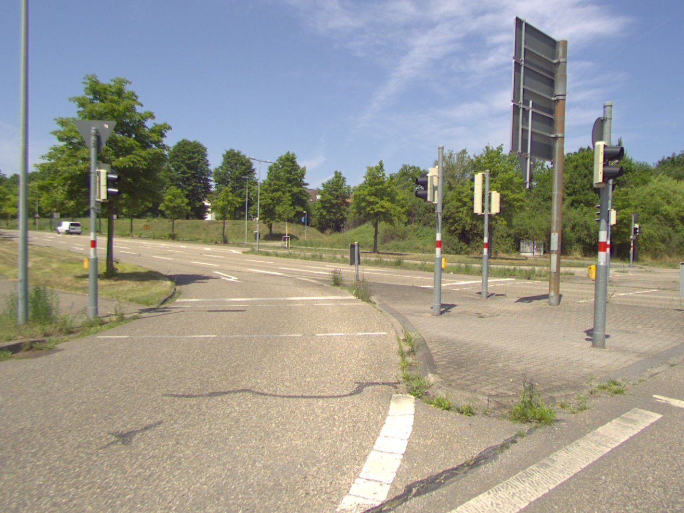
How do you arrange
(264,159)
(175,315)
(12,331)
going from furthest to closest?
(264,159) > (175,315) > (12,331)

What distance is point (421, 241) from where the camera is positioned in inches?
1931

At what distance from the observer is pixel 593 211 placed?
47.4 metres

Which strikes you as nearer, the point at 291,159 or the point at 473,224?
the point at 473,224

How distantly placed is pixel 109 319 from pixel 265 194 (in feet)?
167

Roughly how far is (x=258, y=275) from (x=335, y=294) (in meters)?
7.53

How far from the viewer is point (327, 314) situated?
10.4 m

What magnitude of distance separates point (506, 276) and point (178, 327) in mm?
16439

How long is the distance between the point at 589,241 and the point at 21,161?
152 feet

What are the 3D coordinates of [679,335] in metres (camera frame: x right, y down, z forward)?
(5.61, 1.27, 7.92)

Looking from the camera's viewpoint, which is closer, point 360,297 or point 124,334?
point 124,334

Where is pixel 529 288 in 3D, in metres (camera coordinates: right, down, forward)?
(6.40, 1.06, 16.23)

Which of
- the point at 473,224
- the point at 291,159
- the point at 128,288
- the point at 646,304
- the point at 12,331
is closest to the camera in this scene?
the point at 12,331

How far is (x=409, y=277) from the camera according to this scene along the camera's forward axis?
20.4 meters

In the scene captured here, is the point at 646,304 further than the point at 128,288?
No

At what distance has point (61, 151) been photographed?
1714 centimetres

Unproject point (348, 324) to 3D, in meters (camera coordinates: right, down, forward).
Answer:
(0.12, 1.24, 9.06)

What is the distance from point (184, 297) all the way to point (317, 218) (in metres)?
59.2

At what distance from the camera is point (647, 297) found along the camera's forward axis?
45.4 ft

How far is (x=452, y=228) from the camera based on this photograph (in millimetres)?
48530

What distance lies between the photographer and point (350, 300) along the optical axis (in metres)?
13.0

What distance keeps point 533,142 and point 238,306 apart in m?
8.20

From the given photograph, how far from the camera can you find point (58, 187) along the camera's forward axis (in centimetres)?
1618
